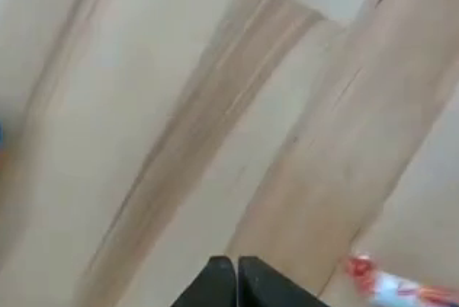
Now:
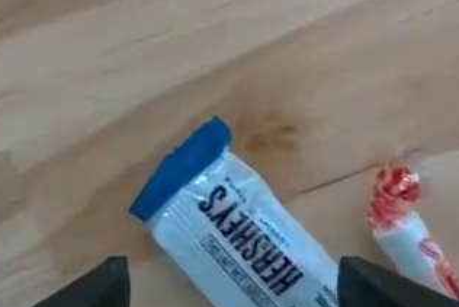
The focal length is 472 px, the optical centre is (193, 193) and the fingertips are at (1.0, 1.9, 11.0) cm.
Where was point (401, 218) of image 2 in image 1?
[376, 285]
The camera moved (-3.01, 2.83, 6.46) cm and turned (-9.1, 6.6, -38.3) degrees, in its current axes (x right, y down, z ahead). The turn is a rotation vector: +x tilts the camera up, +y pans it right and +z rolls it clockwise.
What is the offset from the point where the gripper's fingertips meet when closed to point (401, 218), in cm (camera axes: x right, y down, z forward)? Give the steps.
Match in image 1: (376, 285)
Lens distortion: small
Without the rotation = (376, 285) rotated by (9.1, -6.6, 38.3) degrees = (249, 283)
Shift in x = 249 - 401 = -152 px
Pixels from centre = 249 - 193 = 56 px
Depth = (focal length × move right - pixels from centre × move ahead) / shift = (472 × (-3.01) - 56 × 6.46) / (-152) = (-1420.72 - 361.76) / (-152) = -1782.48 / (-152) = 11.7 cm
Right of the camera = (x - centre x) × depth / focal length = (401 - 193) × 11.7 / 472 = 5.2 cm
Down from the camera = (y - centre y) × depth / focal length = (218 - 193) × 11.7 / 472 = 0.6 cm
From the fingertips = (right, down, depth) - fingertips = (5.2, 0.6, 11.7) - (1.0, 1.9, 11.0) = (4.2, -1.3, 0.7) cm
If I closed now, would that point be between the fingertips? maybe
